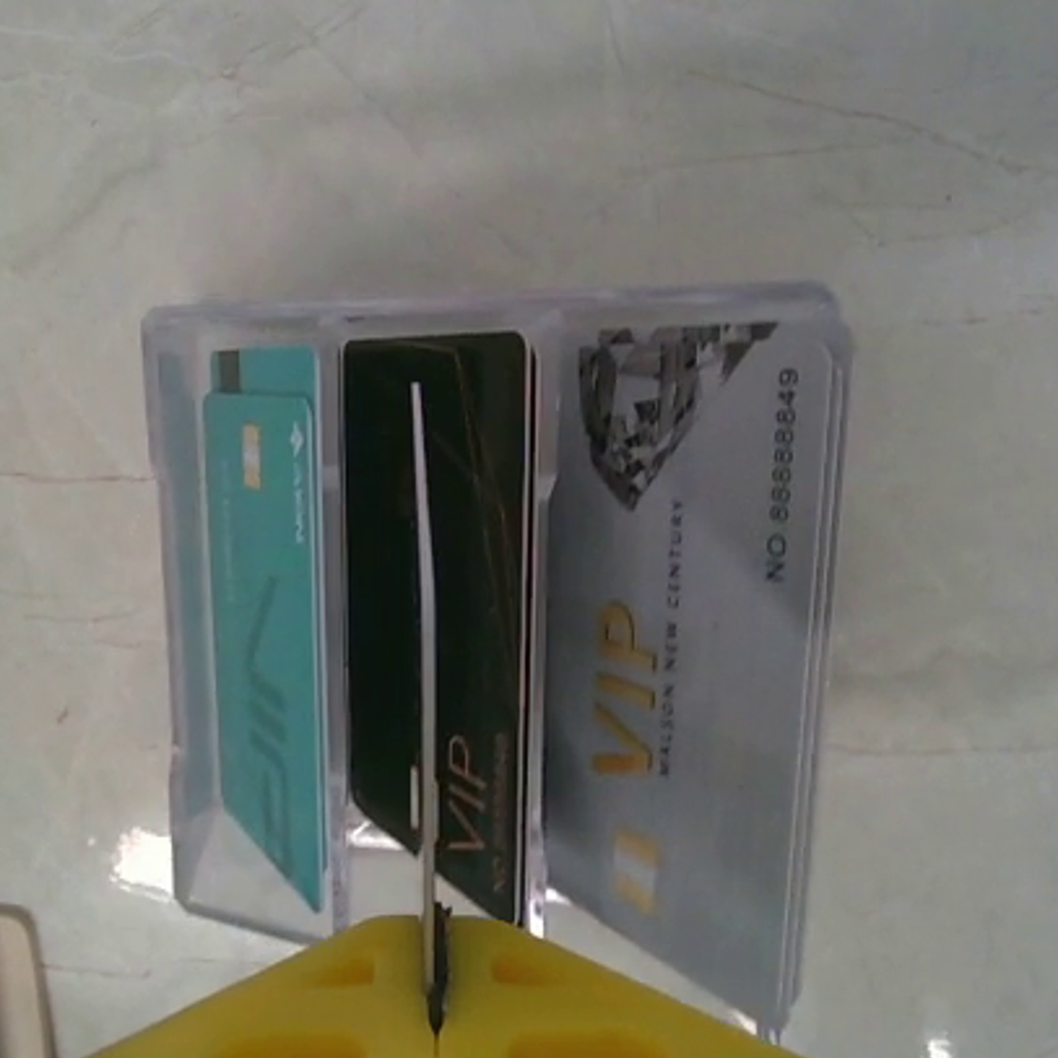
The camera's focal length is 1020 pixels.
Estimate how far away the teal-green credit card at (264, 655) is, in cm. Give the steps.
Real size: about 9.2 cm
Endpoints: (257, 349), (270, 861)
Size in the image = sqrt((270 - 257)^2 + (861 - 349)^2) = 512 px
Distance = focal length * real size / size in the image = 1020 * 9.2 / 512 = 18.3 cm
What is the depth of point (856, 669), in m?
0.184
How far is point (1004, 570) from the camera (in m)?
0.174
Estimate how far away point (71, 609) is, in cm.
22.7
